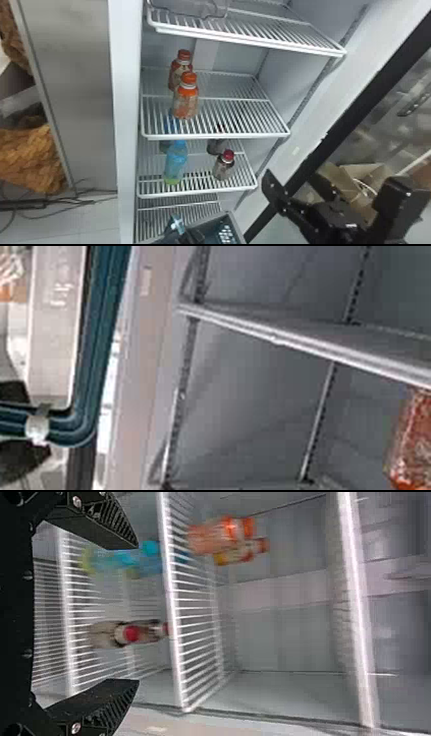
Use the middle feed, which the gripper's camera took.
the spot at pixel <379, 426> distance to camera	0.749m
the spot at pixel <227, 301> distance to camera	0.646m
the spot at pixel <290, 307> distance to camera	0.701m
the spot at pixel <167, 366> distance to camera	0.625m
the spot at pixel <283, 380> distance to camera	0.734m
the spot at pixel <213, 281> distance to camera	0.628m
